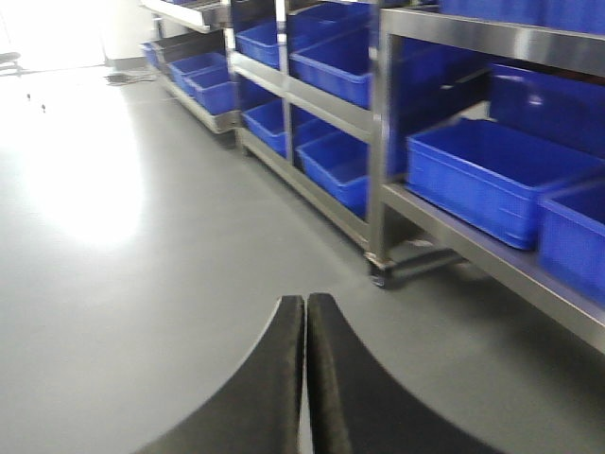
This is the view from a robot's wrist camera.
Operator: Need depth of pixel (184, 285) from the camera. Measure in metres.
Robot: 1.67 metres
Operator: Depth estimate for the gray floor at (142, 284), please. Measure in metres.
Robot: 1.68 metres
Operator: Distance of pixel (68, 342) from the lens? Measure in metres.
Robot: 1.43 metres
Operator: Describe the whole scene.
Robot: A row of metal shelves holding blue plastic bins runs along the right side and into the background. The rest of the view is mostly an open, shiny grey floor, with bright light reflecting off it on the left. A dark, narrow, pointed part of the gripper sticks up from the bottom edge.
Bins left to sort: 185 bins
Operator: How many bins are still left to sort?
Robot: 185 bins
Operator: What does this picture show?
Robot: It shows metal shelving filled with blue plastic bins beside a wide, smooth grey floor, with a dark pointed gripper part at the bottom.
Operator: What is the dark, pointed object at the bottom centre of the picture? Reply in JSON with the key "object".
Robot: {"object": "part of the gripper"}
